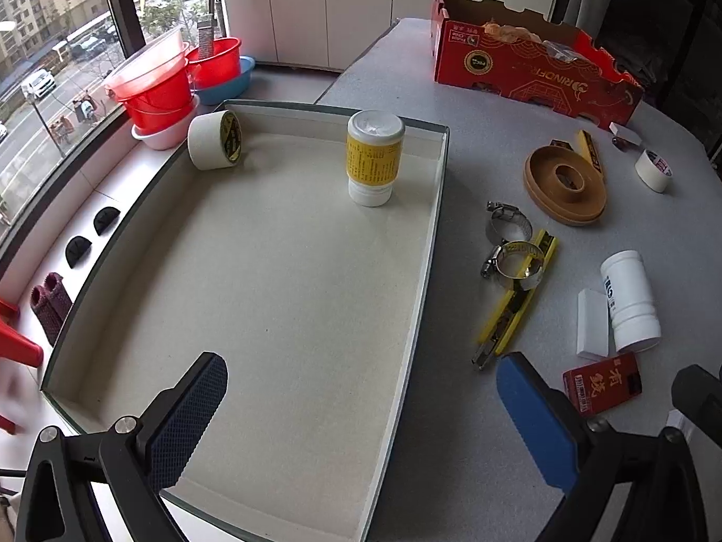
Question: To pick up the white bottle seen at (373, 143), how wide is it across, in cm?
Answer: 3.3 cm

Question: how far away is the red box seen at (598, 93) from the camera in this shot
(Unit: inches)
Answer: 11.3 in

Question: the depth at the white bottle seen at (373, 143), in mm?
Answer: 176 mm

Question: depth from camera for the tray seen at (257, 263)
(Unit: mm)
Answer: 202 mm

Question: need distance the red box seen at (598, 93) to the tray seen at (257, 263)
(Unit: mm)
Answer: 441 mm

